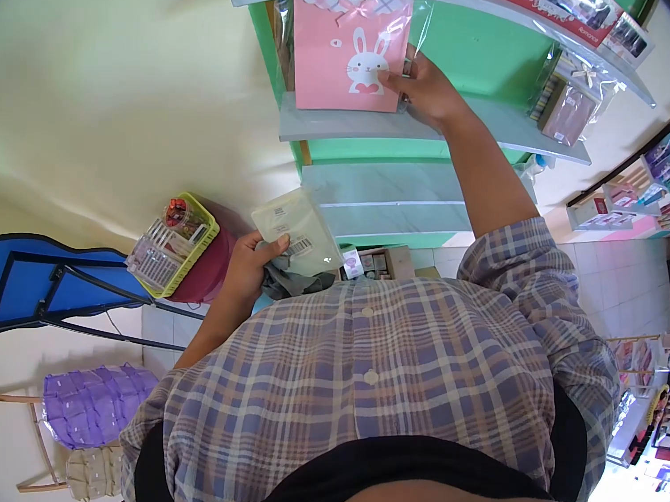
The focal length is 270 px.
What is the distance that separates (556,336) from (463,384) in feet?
0.325

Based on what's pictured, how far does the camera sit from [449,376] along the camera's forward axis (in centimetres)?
17.1

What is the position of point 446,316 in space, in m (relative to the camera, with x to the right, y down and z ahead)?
(0.101, 0.059, 0.228)

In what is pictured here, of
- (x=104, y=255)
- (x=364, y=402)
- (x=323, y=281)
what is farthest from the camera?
(x=104, y=255)

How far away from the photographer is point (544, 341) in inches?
6.90

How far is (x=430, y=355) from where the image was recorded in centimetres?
19.7

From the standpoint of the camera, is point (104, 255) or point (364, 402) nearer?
point (364, 402)

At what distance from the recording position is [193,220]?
26.79 inches

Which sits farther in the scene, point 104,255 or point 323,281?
point 104,255

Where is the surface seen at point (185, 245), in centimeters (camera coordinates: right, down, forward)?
(-42.1, -1.5, 69.0)

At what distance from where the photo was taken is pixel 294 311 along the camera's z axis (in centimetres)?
28.1

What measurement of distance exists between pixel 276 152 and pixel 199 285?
1.354ft

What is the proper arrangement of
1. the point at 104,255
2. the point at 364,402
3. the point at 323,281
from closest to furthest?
the point at 364,402 → the point at 323,281 → the point at 104,255

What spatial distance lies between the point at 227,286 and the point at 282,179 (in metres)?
0.368

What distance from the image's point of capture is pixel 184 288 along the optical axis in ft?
2.279

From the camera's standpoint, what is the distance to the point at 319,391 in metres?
0.190

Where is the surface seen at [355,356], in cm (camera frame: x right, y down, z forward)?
(1.7, 8.7, 21.4)

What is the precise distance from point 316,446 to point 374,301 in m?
0.159

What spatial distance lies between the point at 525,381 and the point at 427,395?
0.237ft

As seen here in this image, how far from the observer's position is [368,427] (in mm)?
152

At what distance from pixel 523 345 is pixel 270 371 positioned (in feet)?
0.680

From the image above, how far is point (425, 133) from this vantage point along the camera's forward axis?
0.358 m
